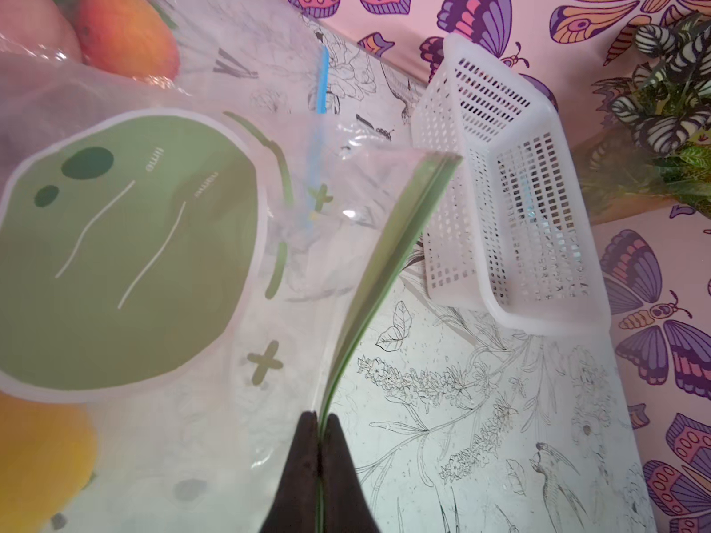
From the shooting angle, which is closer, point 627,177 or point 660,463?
point 627,177

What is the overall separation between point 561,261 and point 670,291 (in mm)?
362

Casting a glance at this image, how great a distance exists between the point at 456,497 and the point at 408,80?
55.0 cm

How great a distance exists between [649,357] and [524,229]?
0.393m

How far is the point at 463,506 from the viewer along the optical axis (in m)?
0.359

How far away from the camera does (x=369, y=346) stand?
13.29 inches

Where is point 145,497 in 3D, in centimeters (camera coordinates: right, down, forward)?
(-14.7, 15.2, 19.5)

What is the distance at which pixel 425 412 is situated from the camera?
0.360 meters

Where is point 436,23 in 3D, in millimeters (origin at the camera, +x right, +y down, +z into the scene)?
(119, -344, 464)

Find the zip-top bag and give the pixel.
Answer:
[116,240]

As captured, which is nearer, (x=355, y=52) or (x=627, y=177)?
(x=355, y=52)

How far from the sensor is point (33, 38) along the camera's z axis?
0.170 metres

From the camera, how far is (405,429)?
339 millimetres

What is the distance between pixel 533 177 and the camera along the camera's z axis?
527mm

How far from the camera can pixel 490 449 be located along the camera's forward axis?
40.6 centimetres

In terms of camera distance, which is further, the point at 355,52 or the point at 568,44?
the point at 568,44

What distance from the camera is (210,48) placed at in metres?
0.307

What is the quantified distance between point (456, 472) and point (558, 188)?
411 mm
